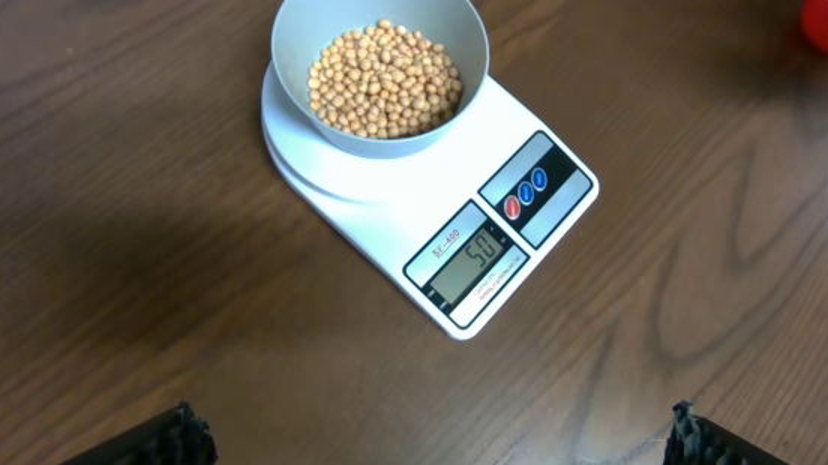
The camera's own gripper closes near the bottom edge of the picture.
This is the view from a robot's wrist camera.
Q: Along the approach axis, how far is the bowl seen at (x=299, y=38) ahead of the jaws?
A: 24.7 cm
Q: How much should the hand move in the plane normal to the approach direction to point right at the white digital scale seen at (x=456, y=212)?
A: right 1.1 cm and down 3.4 cm
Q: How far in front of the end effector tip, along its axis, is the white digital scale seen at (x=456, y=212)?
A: 23.1 cm
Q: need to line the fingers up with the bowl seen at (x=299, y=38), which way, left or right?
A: left
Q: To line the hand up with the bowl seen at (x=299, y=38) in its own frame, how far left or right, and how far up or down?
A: left 8.4 cm and up 6.9 cm
